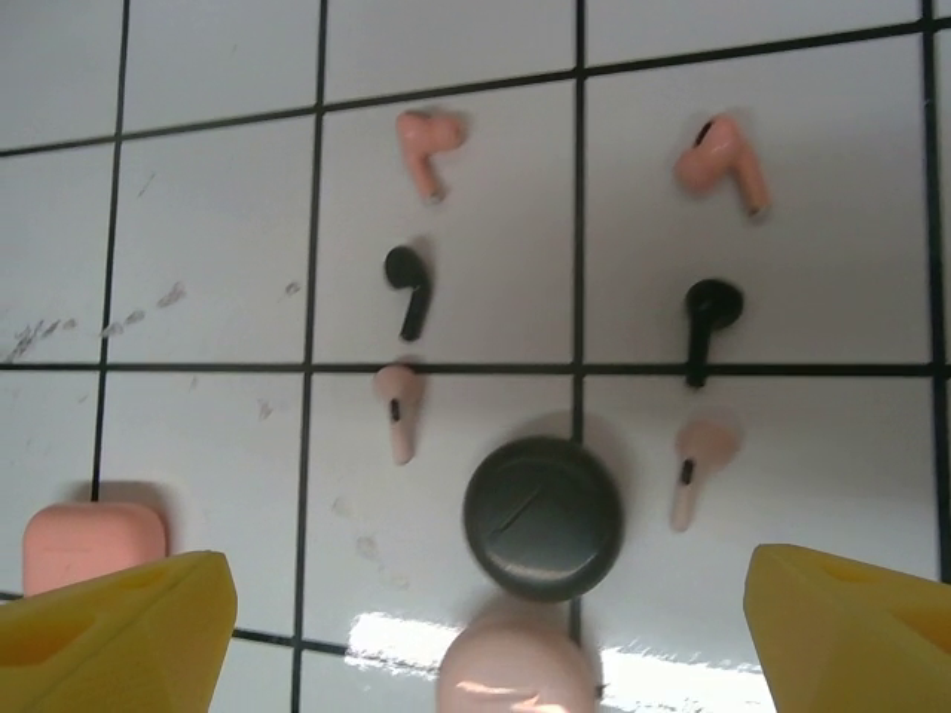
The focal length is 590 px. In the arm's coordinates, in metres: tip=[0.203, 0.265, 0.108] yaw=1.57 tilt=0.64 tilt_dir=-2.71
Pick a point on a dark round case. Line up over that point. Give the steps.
Dark round case: at (541, 516)
Going straight down, the gripper lands at: (571, 509)
Error right in the picture ≈ -0.009 m
Error up in the picture ≈ -0.002 m
Picture right, in the arm's axes = (cos(yaw), sin(yaw)) = (cos(1.57), sin(1.57)) = (0.001, 1.000)
Picture up, in the arm's axes = (-sin(yaw), cos(yaw)) = (-1.000, 0.001)
Move = error right × picture right + error up × picture up = -0.009 × (0.001, 1.000) + (-0.002) × (-1.000, 0.001) = (0.002, -0.009) m
Target = tip + move = (0.203, 0.265) + (0.002, -0.009) = (0.205, 0.256) m
Length of the move = √(0.002² + (-0.009)²) = 0.009 m
Lined up before the move (within 0.02 m)? 0.009 < 0.02, so yes
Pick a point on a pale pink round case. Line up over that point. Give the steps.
Pale pink round case: at (516, 675)
Going straight down, the gripper lands at: (571, 509)
Error right in the picture ≈ -0.018 m
Error up in the picture ≈ -0.049 m
Picture right, in the arm's axes = (cos(yaw), sin(yaw)) = (cos(1.57), sin(1.57)) = (0.001, 1.000)
Picture up, in the arm's axes = (-sin(yaw), cos(yaw)) = (-1.000, 0.001)
Move = error right × picture right + error up × picture up = -0.018 × (0.001, 1.000) + (-0.049) × (-1.000, 0.001) = (0.049, -0.018) m
Target = tip + move = (0.203, 0.265) + (0.049, -0.018) = (0.252, 0.247) m
Length of the move = √(0.049² + (-0.018)²) = 0.052 m
Lined up before the move (within 0.02 m)? 0.052 ≥ 0.02, so no
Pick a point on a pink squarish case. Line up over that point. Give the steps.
Pink squarish case: at (94, 542)
Going straight down, the gripper lands at: (571, 509)
Error right in the picture ≈ -0.178 m
Error up in the picture ≈ -0.015 m
Picture right, in the arm's axes = (cos(yaw), sin(yaw)) = (cos(1.57), sin(1.57)) = (0.001, 1.000)
Picture up, in the arm's axes = (-sin(yaw), cos(yaw)) = (-1.000, 0.001)
Move = error right × picture right + error up × picture up = -0.178 × (0.001, 1.000) + (-0.015) × (-1.000, 0.001) = (0.015, -0.178) m
Target = tip + move = (0.203, 0.265) + (0.015, -0.178) = (0.218, 0.087) m
Length of the move = √(0.015² + (-0.178)²) = 0.179 m
Lined up before the move (within 0.02 m)? 0.179 ≥ 0.02, so no
